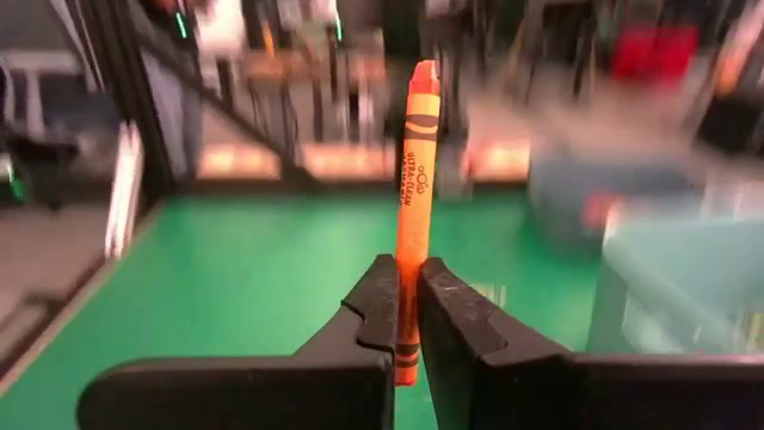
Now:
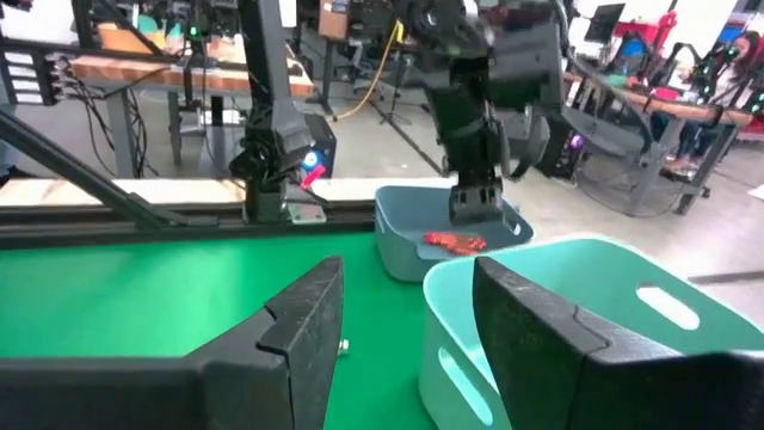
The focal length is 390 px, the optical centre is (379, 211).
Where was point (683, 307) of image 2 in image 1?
out of view
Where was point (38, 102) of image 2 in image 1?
hidden
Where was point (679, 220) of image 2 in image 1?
out of view
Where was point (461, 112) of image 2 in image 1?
moved
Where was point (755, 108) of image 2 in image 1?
out of view
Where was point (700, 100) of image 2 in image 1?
out of view
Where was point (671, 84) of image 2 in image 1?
out of view
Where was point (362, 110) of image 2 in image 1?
[493, 101]
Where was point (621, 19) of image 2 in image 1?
out of view
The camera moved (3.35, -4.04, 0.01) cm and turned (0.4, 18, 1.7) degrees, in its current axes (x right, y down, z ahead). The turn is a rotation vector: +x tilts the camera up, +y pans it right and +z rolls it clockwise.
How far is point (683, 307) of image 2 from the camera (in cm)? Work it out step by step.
Match in image 1: out of view, so can't triangulate
Depth: about 38.2 cm
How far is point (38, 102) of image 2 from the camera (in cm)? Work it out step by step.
Match in image 1: hidden, so can't triangulate
Depth: about 136.5 cm
